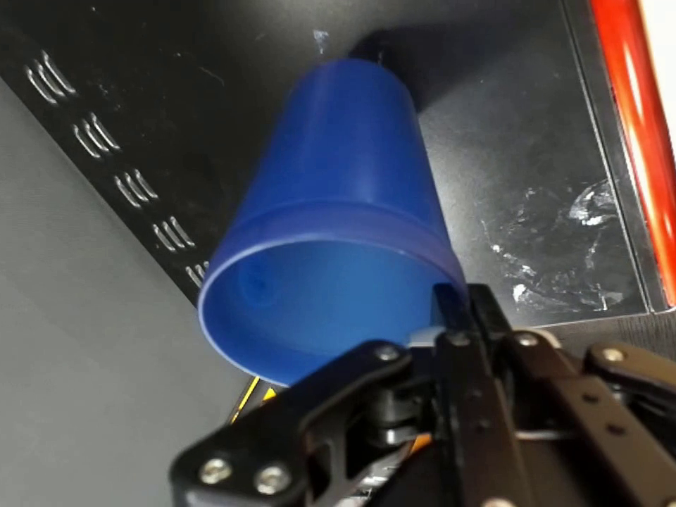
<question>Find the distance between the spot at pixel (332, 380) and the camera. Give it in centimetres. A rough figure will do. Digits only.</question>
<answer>11</answer>
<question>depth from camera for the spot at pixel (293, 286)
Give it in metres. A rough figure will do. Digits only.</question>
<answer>0.21</answer>
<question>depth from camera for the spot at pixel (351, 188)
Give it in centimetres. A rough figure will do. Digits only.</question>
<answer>16</answer>
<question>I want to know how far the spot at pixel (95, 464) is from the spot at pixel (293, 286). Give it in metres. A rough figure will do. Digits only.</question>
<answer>0.40</answer>
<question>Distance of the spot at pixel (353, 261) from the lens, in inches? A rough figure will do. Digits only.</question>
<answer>9</answer>
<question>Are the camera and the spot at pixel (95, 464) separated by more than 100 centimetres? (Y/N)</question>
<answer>N.</answer>
